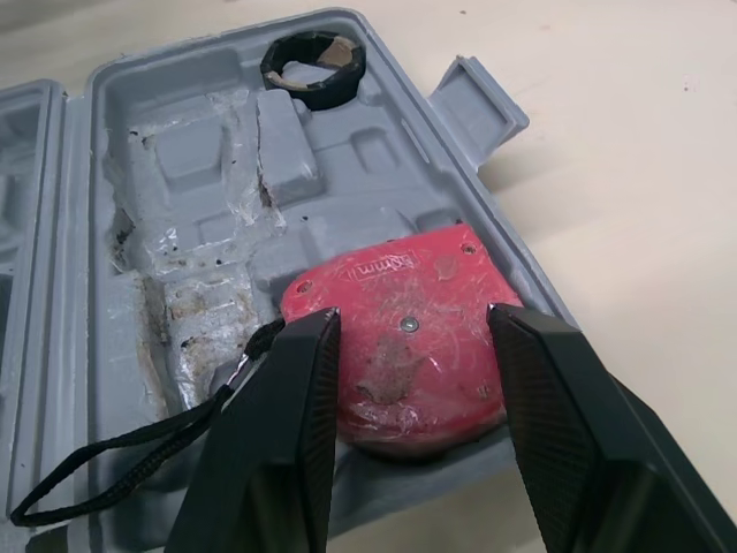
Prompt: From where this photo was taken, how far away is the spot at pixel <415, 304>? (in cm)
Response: I'd say 11.2 cm.

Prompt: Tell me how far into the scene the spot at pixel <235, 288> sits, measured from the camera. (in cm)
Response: About 15.1 cm.

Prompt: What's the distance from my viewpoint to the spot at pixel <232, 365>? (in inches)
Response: 5.1 in, roughly.

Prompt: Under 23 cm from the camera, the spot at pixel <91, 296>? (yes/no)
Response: Yes.

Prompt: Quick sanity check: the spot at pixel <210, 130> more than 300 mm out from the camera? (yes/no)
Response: No.

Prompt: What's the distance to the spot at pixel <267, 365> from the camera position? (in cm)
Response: 7.2 cm from the camera.

